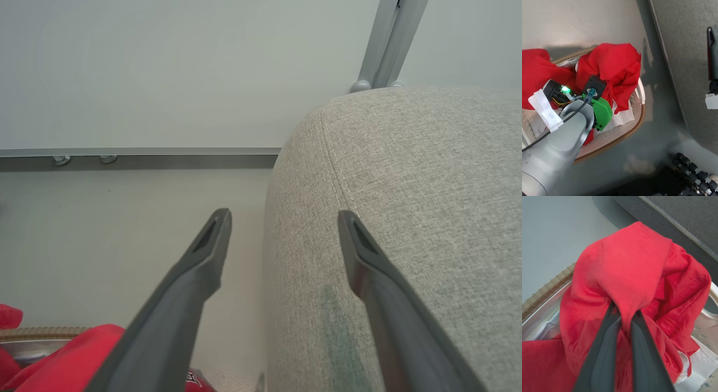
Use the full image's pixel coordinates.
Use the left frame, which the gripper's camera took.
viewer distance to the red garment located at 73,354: 237 mm.
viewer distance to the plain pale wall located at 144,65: 462 mm.
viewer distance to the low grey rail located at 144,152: 595 mm.
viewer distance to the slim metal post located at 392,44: 453 mm.
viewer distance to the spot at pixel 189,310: 73 mm.
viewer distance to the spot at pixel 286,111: 540 mm.
